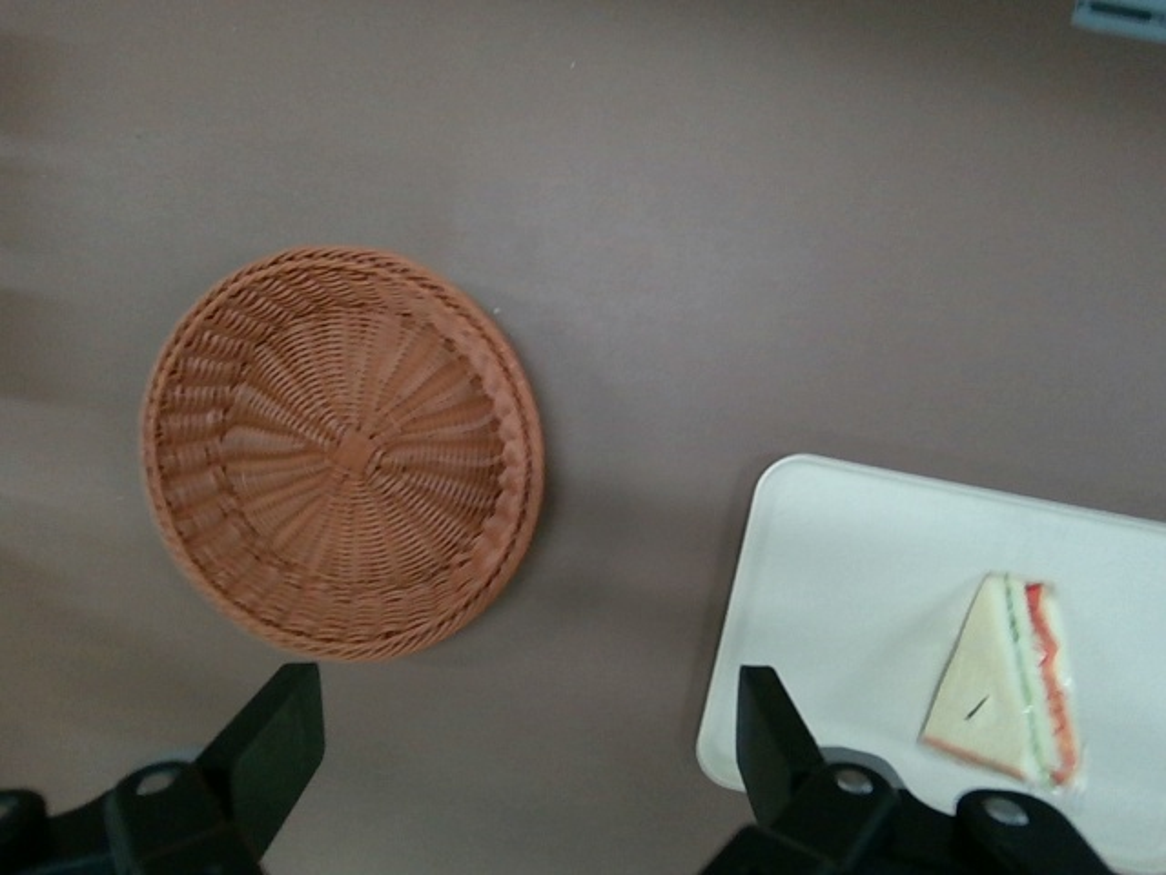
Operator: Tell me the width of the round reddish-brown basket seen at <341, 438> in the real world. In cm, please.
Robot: 28.7cm
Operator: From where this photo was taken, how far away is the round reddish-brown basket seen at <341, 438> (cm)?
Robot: 53.2cm
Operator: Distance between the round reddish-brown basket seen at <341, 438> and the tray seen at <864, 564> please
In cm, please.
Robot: 40.4cm
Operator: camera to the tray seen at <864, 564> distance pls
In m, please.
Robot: 0.527m
